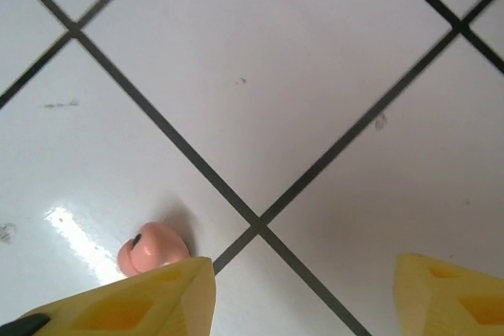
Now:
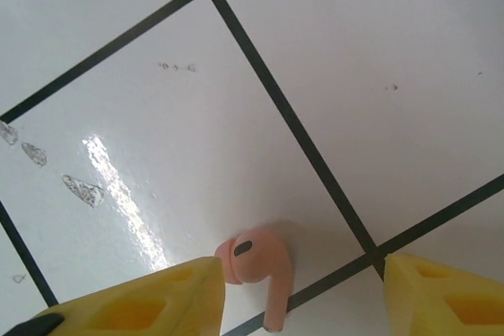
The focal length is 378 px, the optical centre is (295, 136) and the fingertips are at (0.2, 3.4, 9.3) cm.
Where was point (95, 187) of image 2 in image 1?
[8, 225]
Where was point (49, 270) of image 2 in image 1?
out of view
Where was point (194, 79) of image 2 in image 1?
[78, 113]
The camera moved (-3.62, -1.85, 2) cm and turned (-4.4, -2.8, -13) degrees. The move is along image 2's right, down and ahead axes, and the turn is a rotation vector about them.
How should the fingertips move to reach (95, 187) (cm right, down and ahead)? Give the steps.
In image 1: (8, 225)
Lens distortion: small
Corrected for the turn = (8, 225) rotated by (4.4, 2.8, 13) degrees = (29, 131)
Disparity in x = 29 - 95 = -66 px
Pixels from centre = 29 - 295 = -266 px
Depth = (focal length * move right - pixels from centre * move ahead) / disparity = (378 * (-3.62) - (-266) * 2) / (-66) = (-1368.36 - (-532)) / (-66) = -836.36 / (-66) = 12.7 cm
Right of the camera = (x - centre x) * depth / focal length = (95 - 295) * 12.7 / 378 = -6.7 cm
Down from the camera = (y - centre y) * depth / focal length = (187 - 136) * 12.7 / 378 = 1.7 cm
From the fingertips = (right, down, depth) - fingertips = (-6.7, 1.7, 12.7) - (0.2, 3.4, 9.3) = (-6.9, -1.7, 3.4) cm
If I closed now, would that point be between the fingertips? no
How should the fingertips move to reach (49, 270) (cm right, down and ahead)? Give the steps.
In image 1: out of view, so can't triangulate
Depth by eye: about 12.4 cm
Right of the camera: about -8.2 cm
Down from the camera: about 4.5 cm
From the fingertips = (right, down, depth) - fingertips = (-8.2, 4.5, 12.4) - (0.2, 3.4, 9.3) = (-8.4, 1.1, 3.1) cm
If I closed now, would that point be between the fingertips? no
